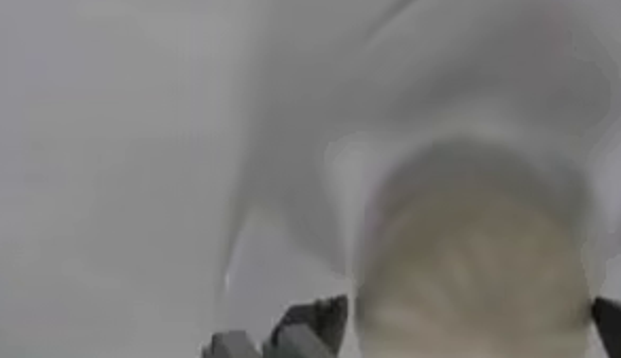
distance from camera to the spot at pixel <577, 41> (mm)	227
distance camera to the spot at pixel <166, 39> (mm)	262
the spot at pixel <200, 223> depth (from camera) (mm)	266
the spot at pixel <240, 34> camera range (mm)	258
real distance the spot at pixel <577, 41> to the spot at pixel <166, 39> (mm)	147
